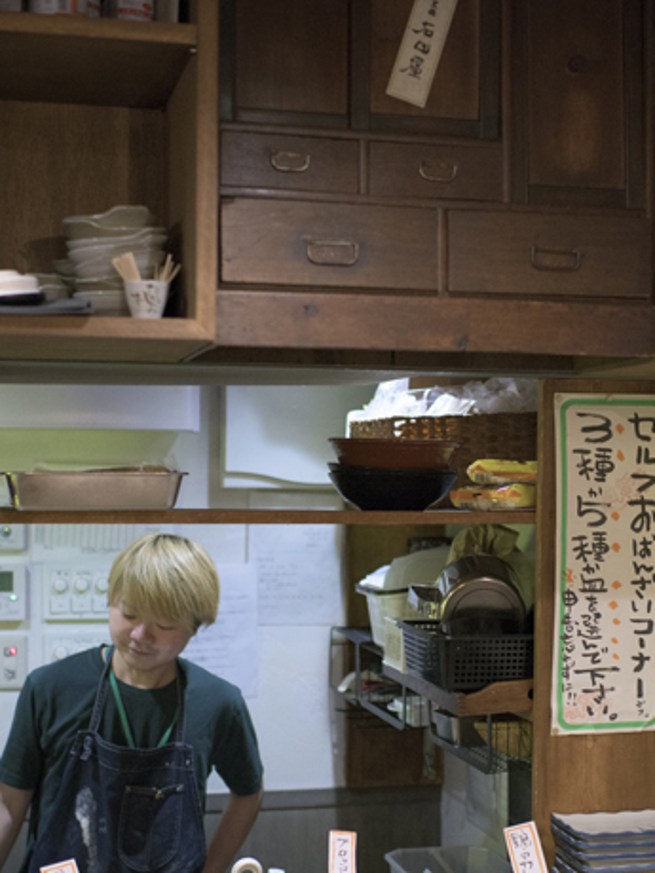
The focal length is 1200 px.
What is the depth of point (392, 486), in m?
2.311
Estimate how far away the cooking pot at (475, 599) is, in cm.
250.6
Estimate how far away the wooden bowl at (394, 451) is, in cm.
229.7
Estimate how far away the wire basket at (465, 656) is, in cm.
247.3
